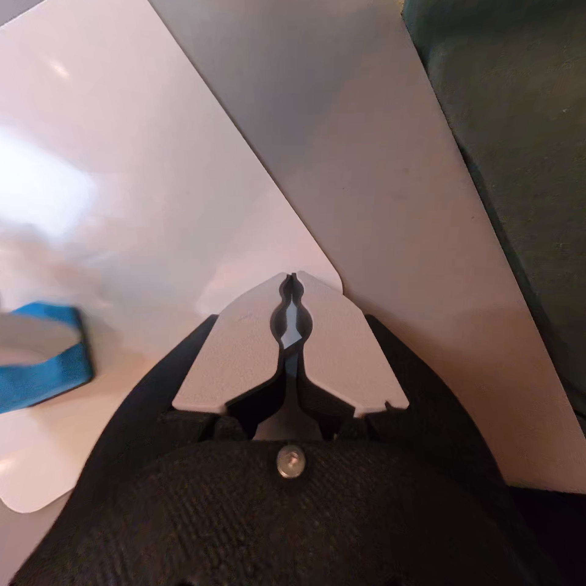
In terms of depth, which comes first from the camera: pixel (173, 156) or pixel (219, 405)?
Pixel (219, 405) is closer.

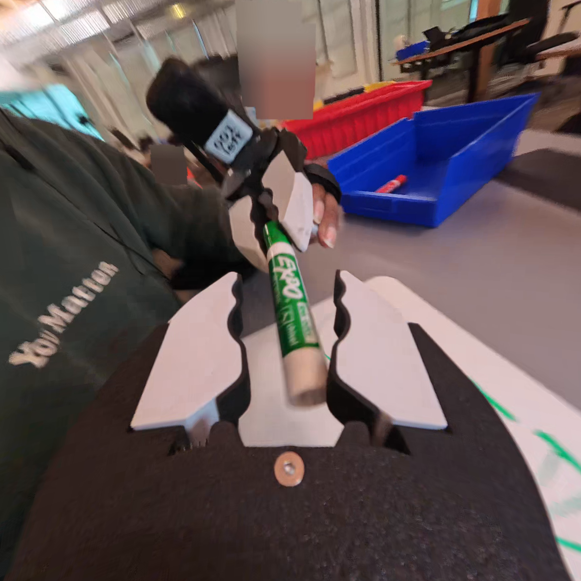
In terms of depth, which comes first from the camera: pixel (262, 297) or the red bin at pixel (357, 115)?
Pixel (262, 297) is closer.

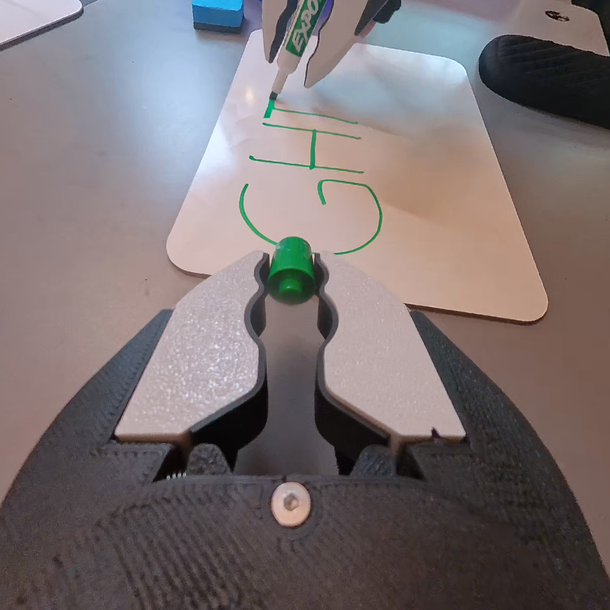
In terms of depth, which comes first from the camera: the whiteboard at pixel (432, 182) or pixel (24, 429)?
Pixel (24, 429) is closer.

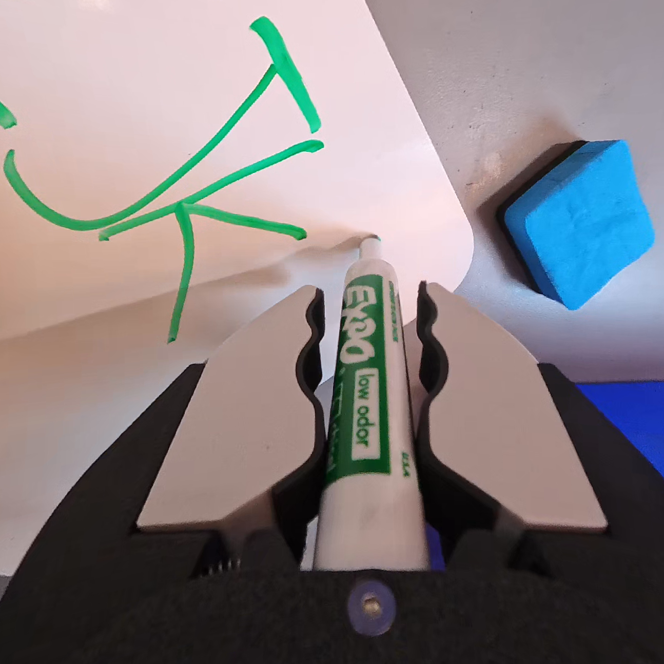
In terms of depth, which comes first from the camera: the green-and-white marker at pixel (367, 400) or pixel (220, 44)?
The green-and-white marker at pixel (367, 400) is closer.

